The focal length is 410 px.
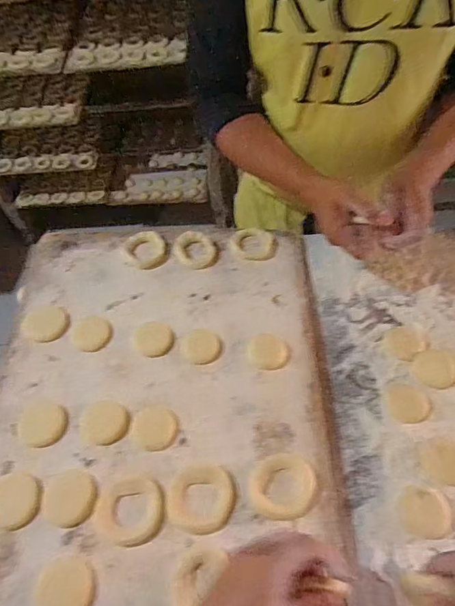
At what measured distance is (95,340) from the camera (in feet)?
1.873

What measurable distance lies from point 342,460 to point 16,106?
163.8 cm

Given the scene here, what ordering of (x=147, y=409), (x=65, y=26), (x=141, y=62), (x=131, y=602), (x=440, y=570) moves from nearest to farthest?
1. (x=440, y=570)
2. (x=131, y=602)
3. (x=147, y=409)
4. (x=141, y=62)
5. (x=65, y=26)

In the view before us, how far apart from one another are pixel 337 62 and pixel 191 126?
1.447 meters

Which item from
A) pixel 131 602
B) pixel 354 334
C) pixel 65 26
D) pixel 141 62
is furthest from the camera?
pixel 65 26

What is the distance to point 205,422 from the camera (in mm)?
502

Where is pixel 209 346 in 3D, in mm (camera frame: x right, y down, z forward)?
(-25, 59, 557)

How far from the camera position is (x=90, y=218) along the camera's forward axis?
6.503 feet

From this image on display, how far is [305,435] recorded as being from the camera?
487mm

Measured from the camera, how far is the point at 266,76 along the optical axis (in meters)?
0.612

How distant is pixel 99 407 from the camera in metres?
0.519

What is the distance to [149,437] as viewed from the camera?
0.493m

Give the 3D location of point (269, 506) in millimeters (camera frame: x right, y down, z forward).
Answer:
(46, 221, 446)

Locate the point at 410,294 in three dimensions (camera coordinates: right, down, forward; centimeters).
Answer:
(27.6, -1.3, 62.0)

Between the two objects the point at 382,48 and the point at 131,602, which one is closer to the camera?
the point at 131,602

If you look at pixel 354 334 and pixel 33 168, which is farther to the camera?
pixel 33 168

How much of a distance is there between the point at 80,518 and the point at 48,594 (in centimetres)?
7.0

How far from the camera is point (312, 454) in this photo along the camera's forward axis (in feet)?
1.553

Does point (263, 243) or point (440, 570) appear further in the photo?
point (263, 243)

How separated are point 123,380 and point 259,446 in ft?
0.634

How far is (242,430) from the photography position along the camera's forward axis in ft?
1.626

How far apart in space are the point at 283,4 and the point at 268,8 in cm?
2.8

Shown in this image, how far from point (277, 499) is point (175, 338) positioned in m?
0.239
